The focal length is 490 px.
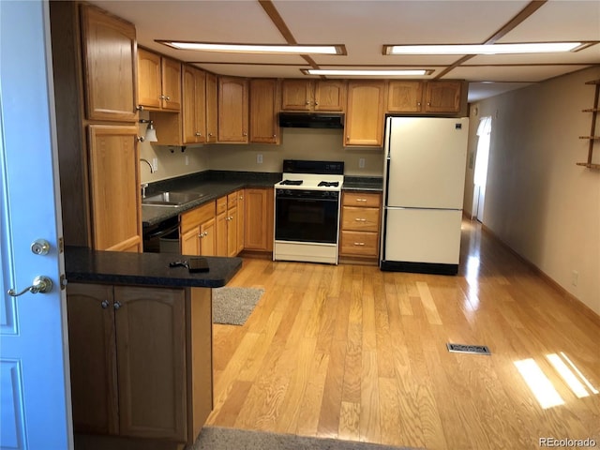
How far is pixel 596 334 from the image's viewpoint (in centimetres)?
372

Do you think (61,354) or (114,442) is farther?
(114,442)

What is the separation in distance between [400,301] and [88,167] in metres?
2.98

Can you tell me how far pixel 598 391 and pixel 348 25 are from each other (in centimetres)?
256

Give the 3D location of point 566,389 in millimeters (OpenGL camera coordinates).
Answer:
(1576, -972, -2906)

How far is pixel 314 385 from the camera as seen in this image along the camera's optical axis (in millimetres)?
2916

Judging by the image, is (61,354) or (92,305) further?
(92,305)

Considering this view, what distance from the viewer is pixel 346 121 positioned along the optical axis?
5527mm

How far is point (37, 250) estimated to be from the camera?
1.59 metres

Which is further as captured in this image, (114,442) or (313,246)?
(313,246)

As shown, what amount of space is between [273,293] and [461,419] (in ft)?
7.50

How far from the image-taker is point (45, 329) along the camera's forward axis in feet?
5.49

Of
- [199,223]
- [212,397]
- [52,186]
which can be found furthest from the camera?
[199,223]

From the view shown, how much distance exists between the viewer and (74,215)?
2.43m

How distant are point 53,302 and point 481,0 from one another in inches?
83.8

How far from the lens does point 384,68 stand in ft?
14.8

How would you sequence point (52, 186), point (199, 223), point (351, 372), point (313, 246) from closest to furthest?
1. point (52, 186)
2. point (351, 372)
3. point (199, 223)
4. point (313, 246)

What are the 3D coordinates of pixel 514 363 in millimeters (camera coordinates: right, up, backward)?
(1410, -910, -3238)

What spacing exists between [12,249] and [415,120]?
165 inches

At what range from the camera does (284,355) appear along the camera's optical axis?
3305 mm

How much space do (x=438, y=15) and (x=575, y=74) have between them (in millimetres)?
2830

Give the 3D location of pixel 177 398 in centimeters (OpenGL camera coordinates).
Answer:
(-53, -75, -212)

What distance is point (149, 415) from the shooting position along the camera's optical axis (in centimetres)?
214
